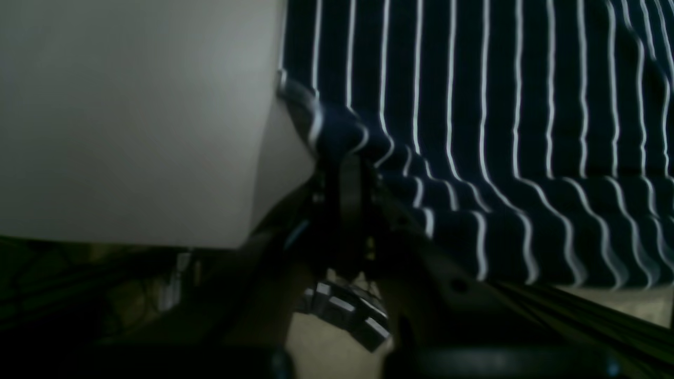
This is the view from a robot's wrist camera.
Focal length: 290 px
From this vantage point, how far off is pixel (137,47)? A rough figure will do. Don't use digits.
Two hundred twenty-one millimetres.

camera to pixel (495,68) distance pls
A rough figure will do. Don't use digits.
Two hundred fifteen millimetres.

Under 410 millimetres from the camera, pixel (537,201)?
Yes.

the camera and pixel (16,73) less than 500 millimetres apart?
Yes.

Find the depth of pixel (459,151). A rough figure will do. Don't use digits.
Two hundred five millimetres.

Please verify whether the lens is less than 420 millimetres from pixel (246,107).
Yes.

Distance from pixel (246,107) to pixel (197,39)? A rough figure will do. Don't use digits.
Sixty-six millimetres.

